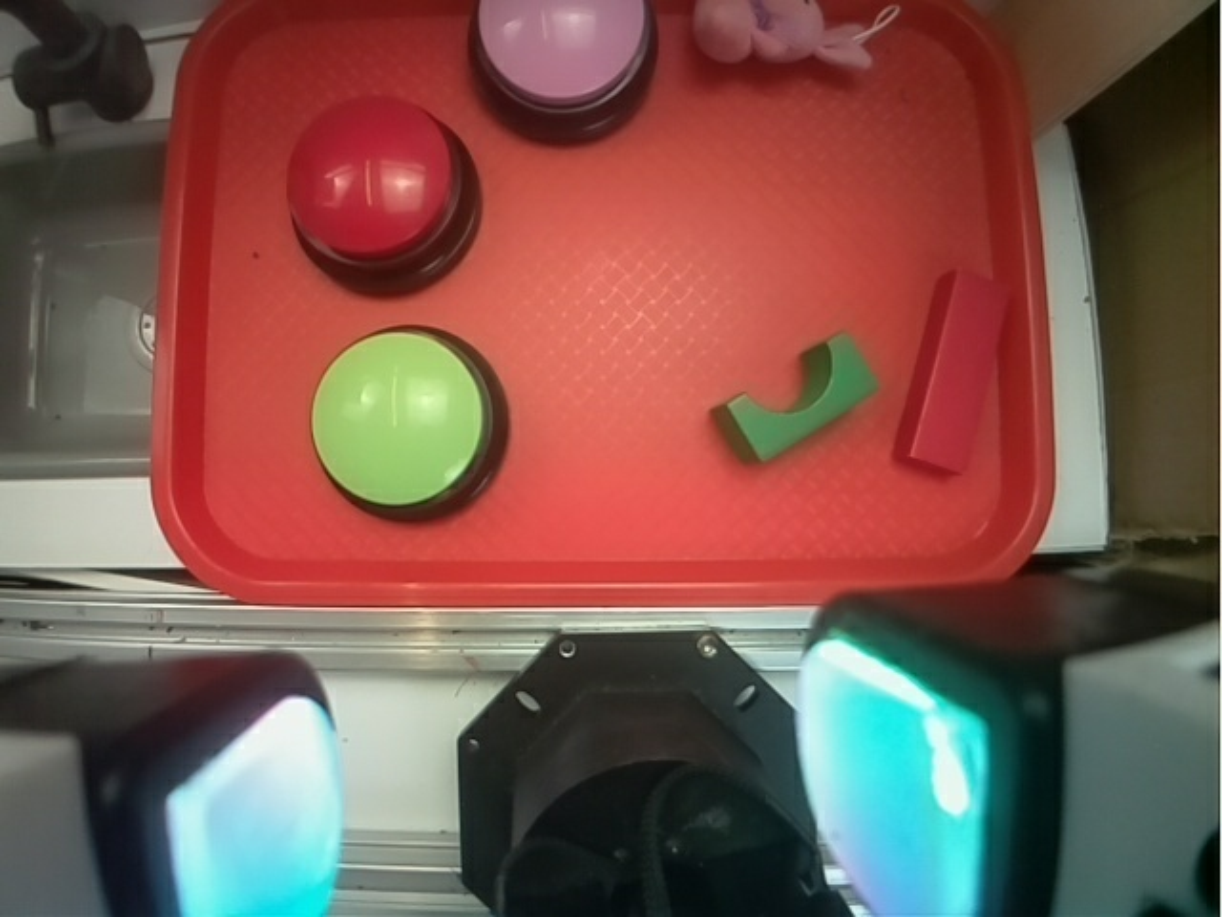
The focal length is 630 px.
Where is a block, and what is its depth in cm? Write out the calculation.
Position in the image: (957, 358)
Endpoints: (917, 362), (989, 381)
Size in pixels = sqrt((989 - 917)**2 + (381 - 362)**2) = 74 px
True size ~ 3.3 cm
Distance = focal length * true size / size in pixels = 630 * 3.3 / 74 = 28.1 cm
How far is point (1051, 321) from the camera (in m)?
0.30
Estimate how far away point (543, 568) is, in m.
0.28
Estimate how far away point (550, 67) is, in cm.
25.9
